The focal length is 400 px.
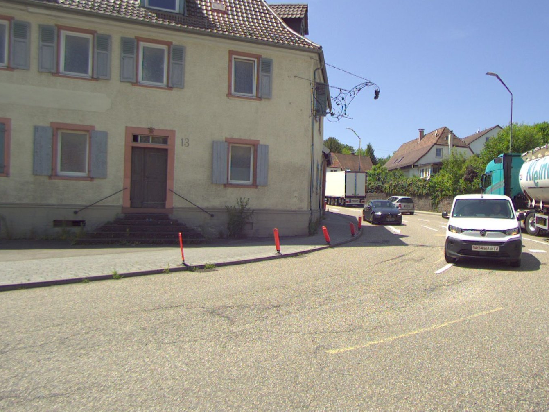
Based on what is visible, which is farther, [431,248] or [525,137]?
[525,137]

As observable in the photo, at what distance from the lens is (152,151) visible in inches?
566

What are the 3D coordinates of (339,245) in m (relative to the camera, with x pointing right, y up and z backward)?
(2.18, -1.27, -13.35)

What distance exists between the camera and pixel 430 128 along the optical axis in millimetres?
57798

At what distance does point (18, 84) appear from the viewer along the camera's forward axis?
13108mm

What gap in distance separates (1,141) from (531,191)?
20710 mm

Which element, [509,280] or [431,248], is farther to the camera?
[431,248]

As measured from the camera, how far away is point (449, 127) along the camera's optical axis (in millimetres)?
51625

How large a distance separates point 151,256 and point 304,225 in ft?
23.6

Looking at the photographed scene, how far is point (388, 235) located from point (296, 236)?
14.4ft

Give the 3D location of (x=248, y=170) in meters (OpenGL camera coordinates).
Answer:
(-0.96, 1.30, -15.33)

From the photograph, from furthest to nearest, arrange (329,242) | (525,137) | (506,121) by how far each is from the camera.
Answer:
(506,121)
(525,137)
(329,242)

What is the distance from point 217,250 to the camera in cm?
1136

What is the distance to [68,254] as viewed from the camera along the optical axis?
1010 centimetres

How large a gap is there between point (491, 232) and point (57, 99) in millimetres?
13364

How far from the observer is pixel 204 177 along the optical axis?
14.7 m

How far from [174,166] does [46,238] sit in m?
4.45

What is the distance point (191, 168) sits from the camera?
14.6 m

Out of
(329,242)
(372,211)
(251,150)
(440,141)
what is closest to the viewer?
(329,242)

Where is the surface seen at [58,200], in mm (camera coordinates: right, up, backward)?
(-6939, 161, -13461)

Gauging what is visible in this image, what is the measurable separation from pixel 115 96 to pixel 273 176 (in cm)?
602

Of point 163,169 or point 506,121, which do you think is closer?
point 163,169

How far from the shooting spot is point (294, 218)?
51.1ft
